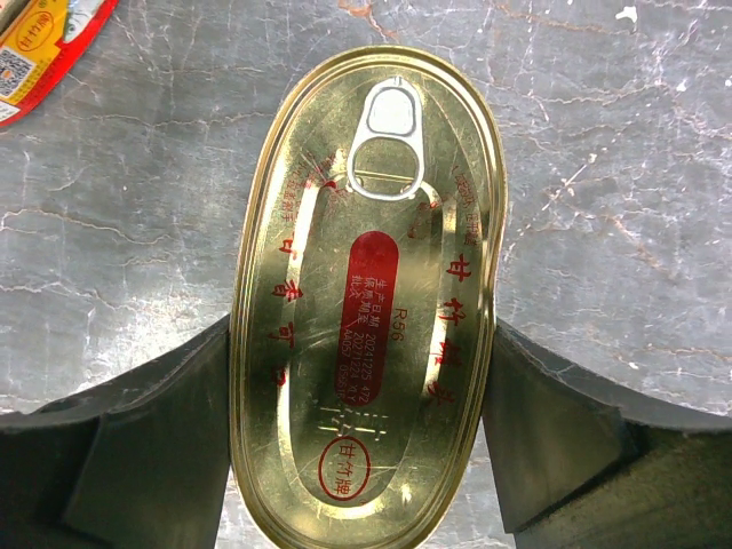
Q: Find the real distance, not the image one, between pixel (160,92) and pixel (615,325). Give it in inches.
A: 9.9 inches
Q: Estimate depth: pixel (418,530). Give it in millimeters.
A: 120 millimeters
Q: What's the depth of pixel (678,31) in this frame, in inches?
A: 8.8 inches
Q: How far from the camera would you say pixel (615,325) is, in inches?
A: 9.2 inches
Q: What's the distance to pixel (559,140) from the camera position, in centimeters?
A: 22.1 centimeters
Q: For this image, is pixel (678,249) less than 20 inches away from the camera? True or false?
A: true
